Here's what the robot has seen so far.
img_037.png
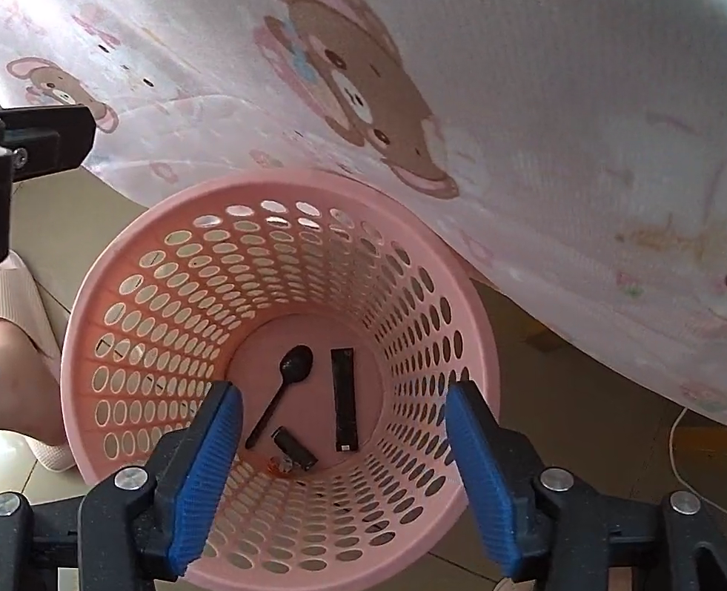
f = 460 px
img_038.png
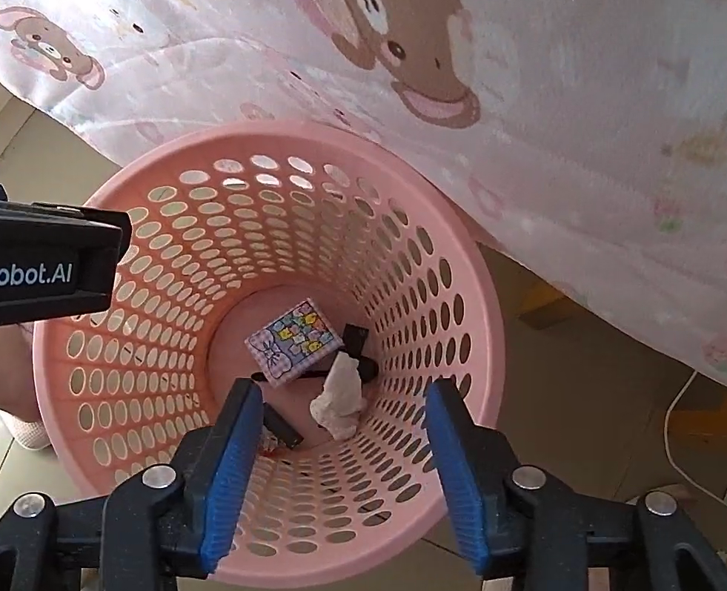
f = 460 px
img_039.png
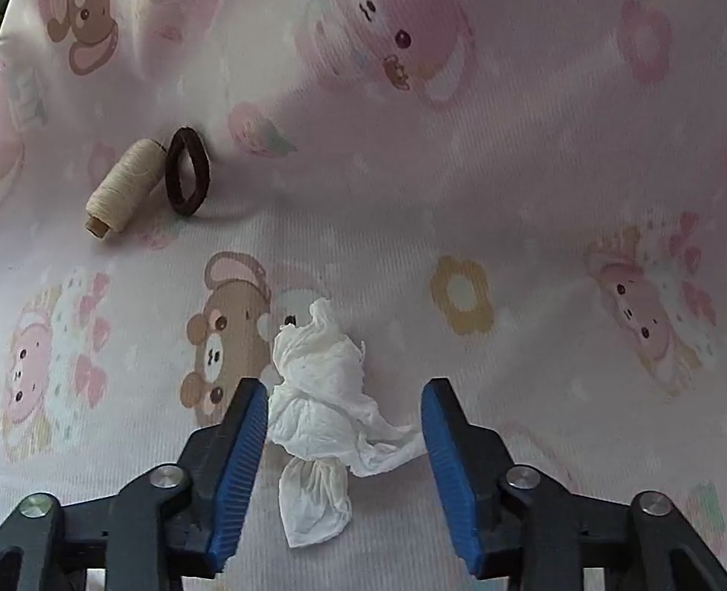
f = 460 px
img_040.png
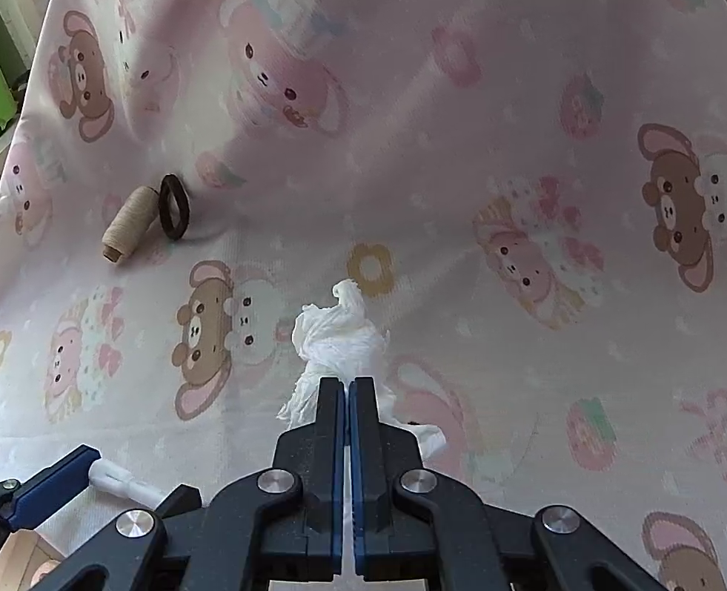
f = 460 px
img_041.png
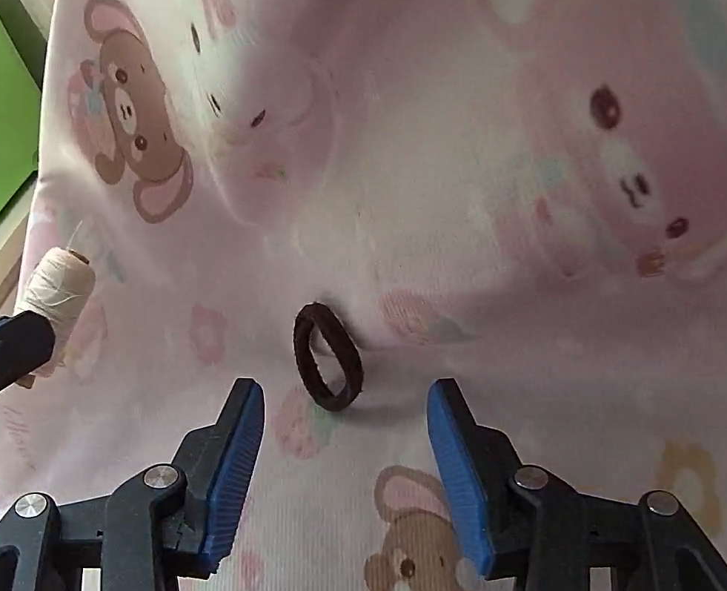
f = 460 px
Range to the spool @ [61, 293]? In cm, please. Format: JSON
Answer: {"estimate_cm": 13.9}
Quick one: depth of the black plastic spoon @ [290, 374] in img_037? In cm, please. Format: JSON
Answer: {"estimate_cm": 44.0}
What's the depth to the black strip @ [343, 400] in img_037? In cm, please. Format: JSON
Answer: {"estimate_cm": 43.7}
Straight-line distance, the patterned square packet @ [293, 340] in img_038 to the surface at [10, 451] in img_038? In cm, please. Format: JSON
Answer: {"estimate_cm": 36.5}
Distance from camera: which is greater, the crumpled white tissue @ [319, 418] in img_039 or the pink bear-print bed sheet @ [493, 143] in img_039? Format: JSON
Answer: {"estimate": "pink bear-print bed sheet"}
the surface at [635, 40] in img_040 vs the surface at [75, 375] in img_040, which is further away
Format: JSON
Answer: {"estimate": "surface at [75, 375] in img_040"}
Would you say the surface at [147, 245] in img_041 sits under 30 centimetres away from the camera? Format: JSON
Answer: {"estimate": true}
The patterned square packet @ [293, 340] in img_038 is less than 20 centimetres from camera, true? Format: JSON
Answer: {"estimate": false}
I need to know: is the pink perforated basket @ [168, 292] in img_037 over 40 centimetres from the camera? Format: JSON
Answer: {"estimate": false}
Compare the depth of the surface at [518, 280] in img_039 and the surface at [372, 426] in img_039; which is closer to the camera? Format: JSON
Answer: {"estimate": "surface at [372, 426] in img_039"}
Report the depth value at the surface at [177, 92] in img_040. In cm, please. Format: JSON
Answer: {"estimate_cm": 23.4}
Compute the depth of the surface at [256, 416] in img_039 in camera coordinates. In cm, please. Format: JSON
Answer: {"estimate_cm": 10.5}
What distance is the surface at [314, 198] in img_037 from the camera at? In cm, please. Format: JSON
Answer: {"estimate_cm": 26.2}
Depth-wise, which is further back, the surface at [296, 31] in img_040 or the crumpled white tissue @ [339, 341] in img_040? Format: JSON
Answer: {"estimate": "surface at [296, 31] in img_040"}
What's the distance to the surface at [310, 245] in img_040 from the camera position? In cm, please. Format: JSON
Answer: {"estimate_cm": 25.7}
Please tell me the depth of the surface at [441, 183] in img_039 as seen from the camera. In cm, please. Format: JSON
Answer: {"estimate_cm": 17.6}
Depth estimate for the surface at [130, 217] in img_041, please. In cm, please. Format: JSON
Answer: {"estimate_cm": 18.1}
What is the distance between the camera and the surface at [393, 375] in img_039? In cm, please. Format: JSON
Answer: {"estimate_cm": 15.9}
